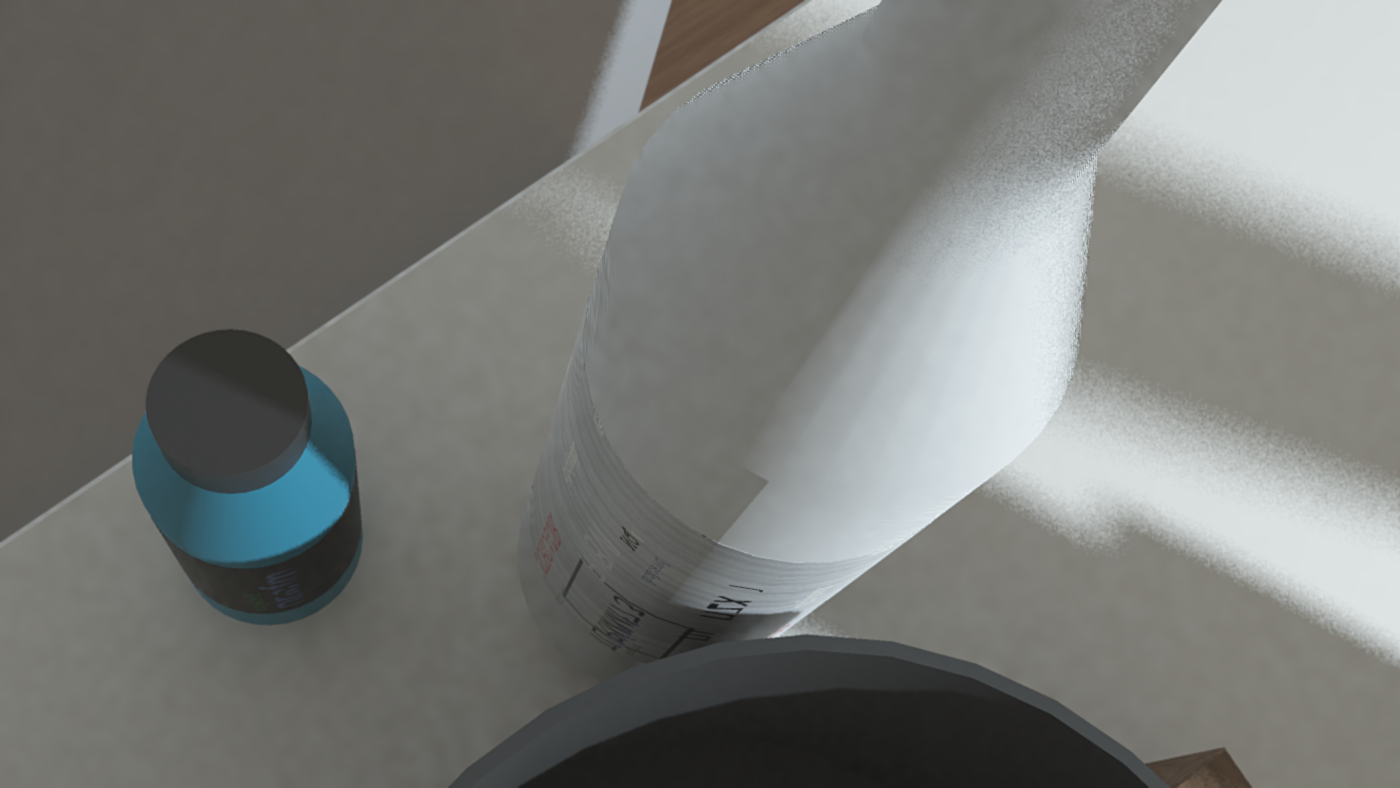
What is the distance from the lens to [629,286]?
0.21 m

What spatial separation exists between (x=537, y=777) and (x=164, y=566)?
11.1 centimetres

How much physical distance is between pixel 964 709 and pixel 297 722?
0.17 metres

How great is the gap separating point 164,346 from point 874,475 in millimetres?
835

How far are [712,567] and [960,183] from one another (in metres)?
0.11

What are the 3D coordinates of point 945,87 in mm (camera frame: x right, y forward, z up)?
(26, 151, 33)

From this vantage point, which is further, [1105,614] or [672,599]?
[1105,614]

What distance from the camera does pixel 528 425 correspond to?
1.294 ft

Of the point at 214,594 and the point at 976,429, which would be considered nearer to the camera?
the point at 976,429

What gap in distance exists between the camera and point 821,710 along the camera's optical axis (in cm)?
32.6

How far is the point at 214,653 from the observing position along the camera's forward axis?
35.7cm

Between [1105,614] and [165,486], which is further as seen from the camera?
[1105,614]

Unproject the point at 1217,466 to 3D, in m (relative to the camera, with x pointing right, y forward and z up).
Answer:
(0.160, 0.434, -0.022)

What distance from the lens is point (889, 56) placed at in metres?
0.16

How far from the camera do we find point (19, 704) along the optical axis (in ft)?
1.13

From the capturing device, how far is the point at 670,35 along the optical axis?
49.98 inches

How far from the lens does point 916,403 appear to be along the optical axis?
0.19 meters
